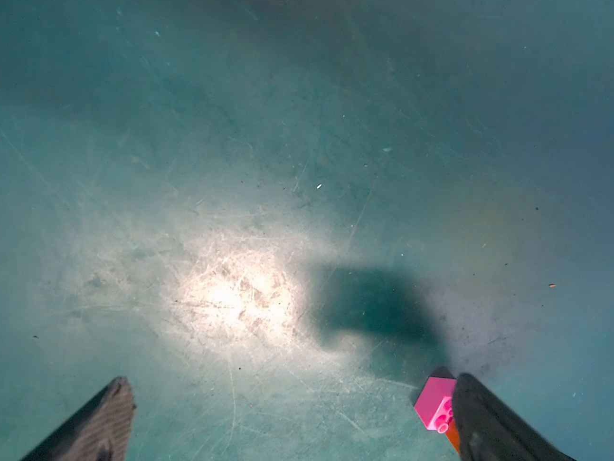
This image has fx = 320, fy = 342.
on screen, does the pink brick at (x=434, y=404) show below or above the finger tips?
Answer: In the image, the pink brick at (x=434, y=404) is below the finger tips.
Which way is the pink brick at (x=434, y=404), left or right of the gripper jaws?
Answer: Easy: right.
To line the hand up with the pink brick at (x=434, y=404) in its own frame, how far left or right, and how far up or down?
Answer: Go 11.3 centimeters right and 17.6 centimeters down.
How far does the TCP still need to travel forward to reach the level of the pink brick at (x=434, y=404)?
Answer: 9.2 centimeters forward.
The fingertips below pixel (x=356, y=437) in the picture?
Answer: No.
